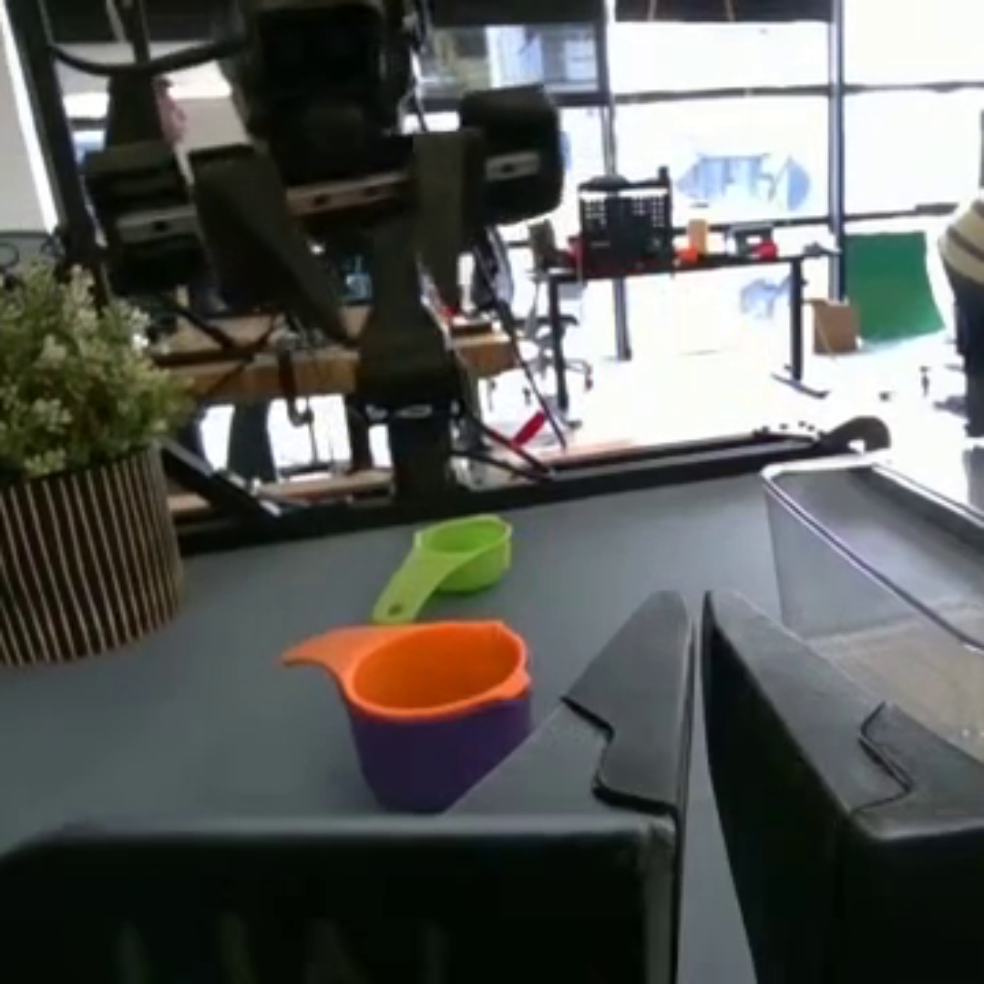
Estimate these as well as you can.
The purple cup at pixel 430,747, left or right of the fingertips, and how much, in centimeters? Left 8.9 centimeters.
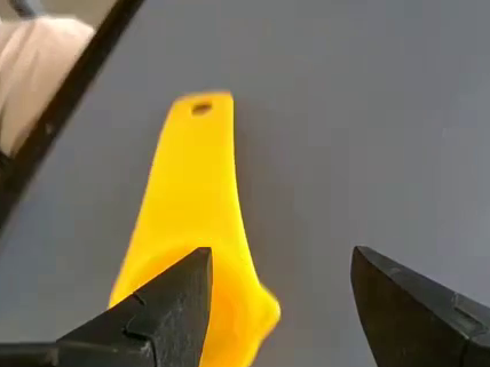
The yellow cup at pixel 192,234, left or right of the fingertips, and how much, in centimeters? Left 2.8 centimeters.
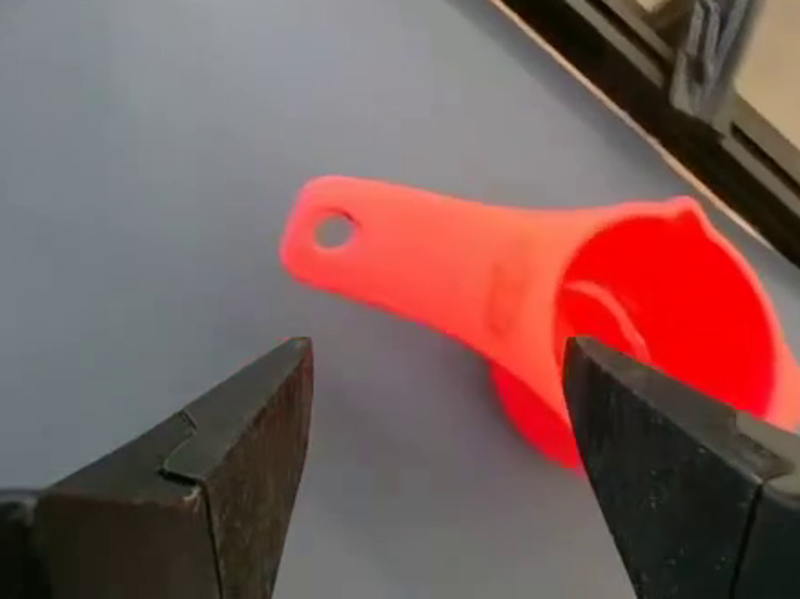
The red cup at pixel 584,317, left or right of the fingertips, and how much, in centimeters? Right 5.0 centimeters.
